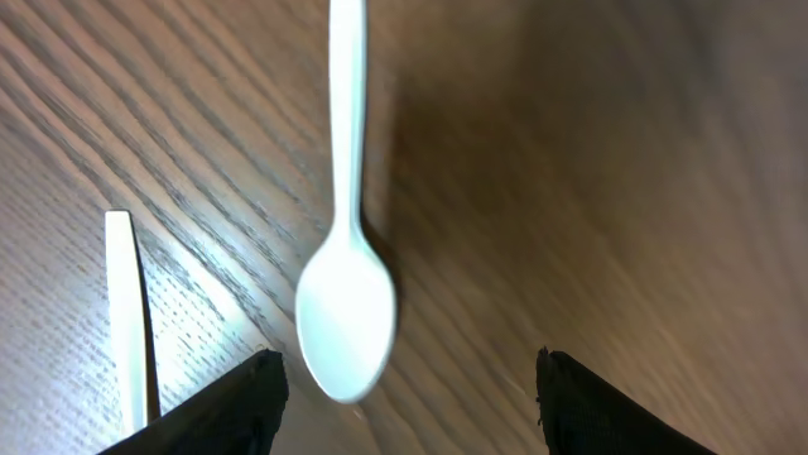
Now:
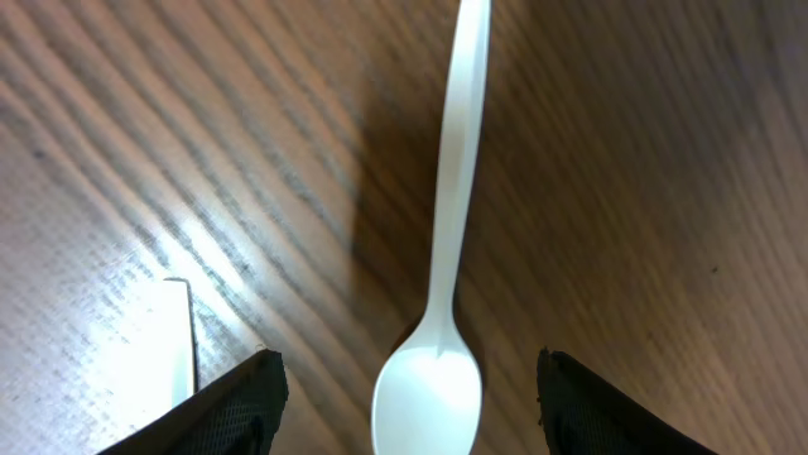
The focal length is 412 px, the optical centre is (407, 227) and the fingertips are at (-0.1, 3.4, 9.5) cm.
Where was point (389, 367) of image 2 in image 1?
[307, 277]
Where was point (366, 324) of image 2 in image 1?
[289, 243]
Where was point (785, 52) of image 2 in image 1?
out of view
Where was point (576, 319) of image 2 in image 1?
[477, 228]
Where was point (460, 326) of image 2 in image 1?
[371, 239]
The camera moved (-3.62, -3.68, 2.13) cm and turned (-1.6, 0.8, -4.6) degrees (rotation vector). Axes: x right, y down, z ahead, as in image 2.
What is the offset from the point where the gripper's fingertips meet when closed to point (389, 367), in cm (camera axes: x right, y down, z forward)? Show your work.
Same point in image 1: (307, 277)
Lens distortion: small
Corrected for the turn = (307, 277) rotated by (1.6, -0.8, 4.6) degrees = (298, 257)
Parallax in y = 257 − 367 = -110 px
Pixels from centre = 257 − 227 = 30 px
Depth = (focal length × move down − pixels from centre × move ahead) / parallax = (412 × (-3.68) − 30 × 2.13) / (-110) = (-1516.16 − 63.9) / (-110) = -1580.06 / (-110) = 14.4 cm
Right of the camera = (x − centre x) × depth / focal length = (389 − 407) × 14.4 / 412 = -0.6 cm
Down from the camera = (y − centre y) × depth / focal length = (367 − 227) × 14.4 / 412 = 4.9 cm
From the fingertips = (right, down, depth) − fingertips = (-0.6, 4.9, 14.4) − (-0.1, 3.4, 9.5) = (-0.5, 1.5, 4.9) cm
Is that point where the fingertips would close? no
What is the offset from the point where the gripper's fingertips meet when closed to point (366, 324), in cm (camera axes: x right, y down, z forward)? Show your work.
Same point in image 1: (289, 243)
Lens distortion: small
Corrected for the turn = (289, 243) rotated by (1.6, -0.8, 4.6) degrees = (282, 222)
Parallax in y = 222 − 324 = -102 px
Pixels from centre = 222 − 227 = -5 px
Depth = (focal length × move down − pixels from centre × move ahead) / parallax = (412 × (-3.68) − (-5) × 2.13) / (-102) = (-1516.16 − (-10.65)) / (-102) = -1505.51 / (-102) = 14.8 cm
Right of the camera = (x − centre x) × depth / focal length = (366 − 407) × 14.8 / 412 = -1.5 cm
Down from the camera = (y − centre y) × depth / focal length = (324 − 227) × 14.8 / 412 = 3.5 cm
From the fingertips = (right, down, depth) − fingertips = (-1.5, 3.5, 14.8) − (-0.1, 3.4, 9.5) = (-1.4, 0.1, 5.3) cm
Is that point where the fingertips would close? no
